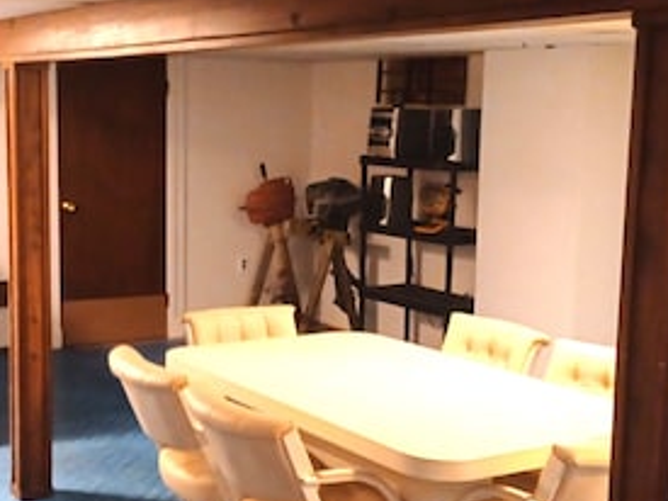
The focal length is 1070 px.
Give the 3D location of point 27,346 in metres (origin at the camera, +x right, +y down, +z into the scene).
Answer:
(-1.37, 0.43, 4.76)

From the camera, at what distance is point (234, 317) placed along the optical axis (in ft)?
15.8

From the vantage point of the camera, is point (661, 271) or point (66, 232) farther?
point (66, 232)

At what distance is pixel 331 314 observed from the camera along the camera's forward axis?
8.26m

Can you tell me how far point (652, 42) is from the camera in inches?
77.0

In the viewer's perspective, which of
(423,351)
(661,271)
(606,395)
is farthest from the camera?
(423,351)

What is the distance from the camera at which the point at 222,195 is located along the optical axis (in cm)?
818

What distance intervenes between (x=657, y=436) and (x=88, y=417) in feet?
14.8

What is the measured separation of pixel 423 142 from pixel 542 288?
1.35 m

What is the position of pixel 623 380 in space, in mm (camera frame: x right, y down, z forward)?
(546, 246, 2040)

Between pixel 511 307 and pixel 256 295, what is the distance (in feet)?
8.49

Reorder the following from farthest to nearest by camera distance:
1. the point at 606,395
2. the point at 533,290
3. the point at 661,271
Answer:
the point at 533,290 → the point at 606,395 → the point at 661,271

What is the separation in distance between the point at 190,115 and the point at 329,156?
3.77 ft

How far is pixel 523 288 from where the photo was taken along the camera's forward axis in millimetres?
6001

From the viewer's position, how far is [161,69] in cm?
783

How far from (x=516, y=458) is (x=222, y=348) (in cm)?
173

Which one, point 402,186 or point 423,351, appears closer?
point 423,351

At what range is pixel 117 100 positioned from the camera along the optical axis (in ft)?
25.3

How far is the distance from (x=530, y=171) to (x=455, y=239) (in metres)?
0.89

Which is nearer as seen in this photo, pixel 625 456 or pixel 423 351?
pixel 625 456

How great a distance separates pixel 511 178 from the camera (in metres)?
6.00

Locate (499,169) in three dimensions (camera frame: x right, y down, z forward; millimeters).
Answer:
(926, -457, 6058)

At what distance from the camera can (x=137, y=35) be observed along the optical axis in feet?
11.9
